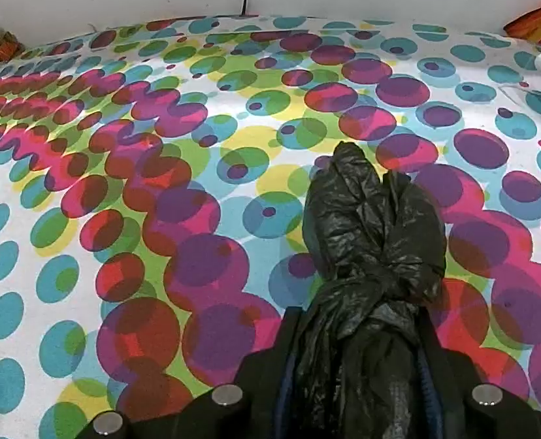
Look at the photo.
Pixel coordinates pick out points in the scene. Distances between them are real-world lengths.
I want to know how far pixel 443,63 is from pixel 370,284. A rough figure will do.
19 centimetres
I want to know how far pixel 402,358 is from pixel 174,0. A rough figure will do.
33 centimetres
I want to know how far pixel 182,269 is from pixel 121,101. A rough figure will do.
15 centimetres
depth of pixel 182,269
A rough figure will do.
15 centimetres
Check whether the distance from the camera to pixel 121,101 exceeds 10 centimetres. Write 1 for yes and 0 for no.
1
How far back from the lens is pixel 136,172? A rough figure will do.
20 centimetres
